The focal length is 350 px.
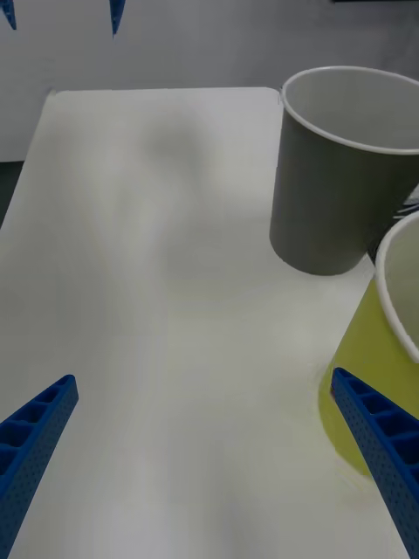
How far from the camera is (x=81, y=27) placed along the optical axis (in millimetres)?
1471

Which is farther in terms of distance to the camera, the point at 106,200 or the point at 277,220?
the point at 106,200

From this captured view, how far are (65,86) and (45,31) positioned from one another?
22.9 cm

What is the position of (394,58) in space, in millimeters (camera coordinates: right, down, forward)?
(1008, -1197, 1818)

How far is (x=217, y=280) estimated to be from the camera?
0.525 m

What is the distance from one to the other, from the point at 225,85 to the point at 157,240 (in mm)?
1559

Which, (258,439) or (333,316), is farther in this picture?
(333,316)

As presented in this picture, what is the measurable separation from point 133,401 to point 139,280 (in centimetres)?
18.2

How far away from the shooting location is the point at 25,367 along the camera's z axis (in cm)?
42.4

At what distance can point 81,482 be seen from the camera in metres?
0.352

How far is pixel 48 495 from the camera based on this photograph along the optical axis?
34.3 cm

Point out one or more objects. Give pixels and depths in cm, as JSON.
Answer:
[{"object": "gray bin", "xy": [335, 193], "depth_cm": 40.2}]

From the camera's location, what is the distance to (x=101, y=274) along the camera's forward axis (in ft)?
1.708

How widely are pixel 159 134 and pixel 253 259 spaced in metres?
0.414

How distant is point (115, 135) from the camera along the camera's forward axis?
76.4cm

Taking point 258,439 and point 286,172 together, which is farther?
point 286,172

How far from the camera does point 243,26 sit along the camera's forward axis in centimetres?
157.5

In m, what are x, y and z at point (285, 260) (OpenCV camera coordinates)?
(0.126, -0.034, 0.549)
